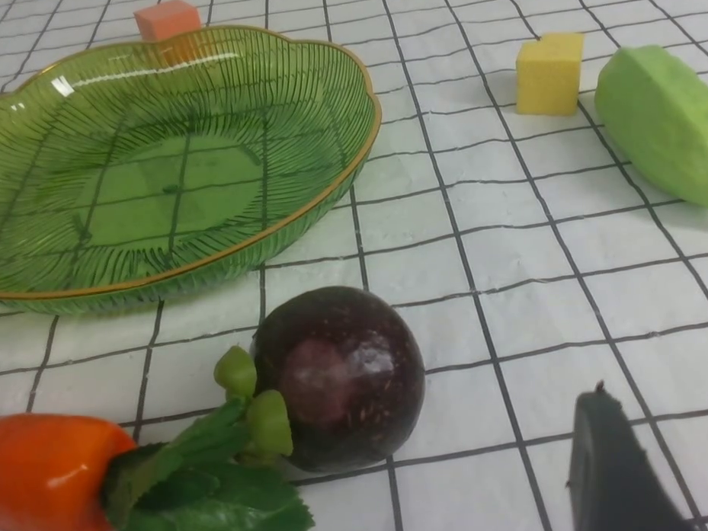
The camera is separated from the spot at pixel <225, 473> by 21.3 centimeters.
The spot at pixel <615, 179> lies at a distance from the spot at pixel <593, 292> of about 8.4 centimeters.
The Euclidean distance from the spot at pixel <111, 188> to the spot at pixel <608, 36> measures 33.5 centimeters.
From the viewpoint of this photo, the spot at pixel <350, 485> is 24.6 centimeters away.
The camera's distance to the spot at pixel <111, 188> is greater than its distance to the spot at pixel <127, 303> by 9.8 centimeters.
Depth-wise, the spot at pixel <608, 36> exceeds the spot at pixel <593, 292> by 16.7 centimeters.
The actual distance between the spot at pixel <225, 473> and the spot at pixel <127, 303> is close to 12.8 centimeters.
